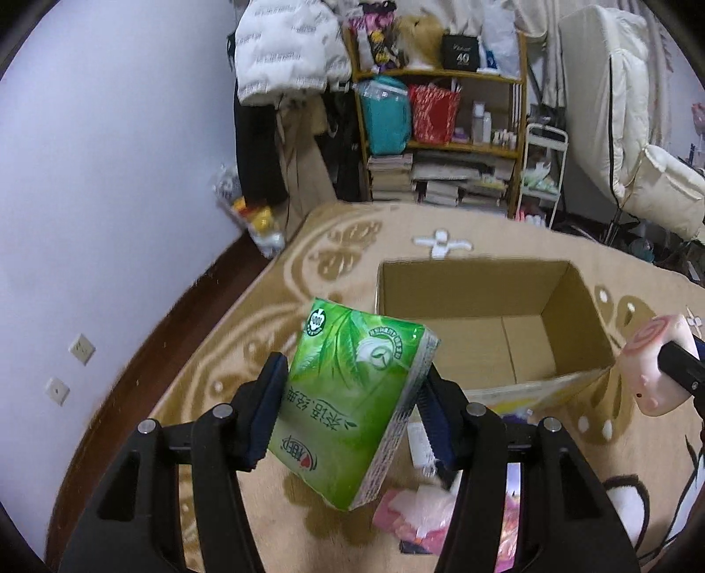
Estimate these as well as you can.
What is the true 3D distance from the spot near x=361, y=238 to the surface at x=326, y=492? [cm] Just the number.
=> 48.4
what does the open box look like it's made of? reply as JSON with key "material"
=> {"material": "cardboard"}
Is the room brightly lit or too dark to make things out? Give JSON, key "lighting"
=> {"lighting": "brightly lit"}
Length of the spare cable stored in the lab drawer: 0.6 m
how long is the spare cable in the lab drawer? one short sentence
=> The spare cable is 0.6 m long.
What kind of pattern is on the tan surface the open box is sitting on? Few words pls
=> Floral, in brown and tan
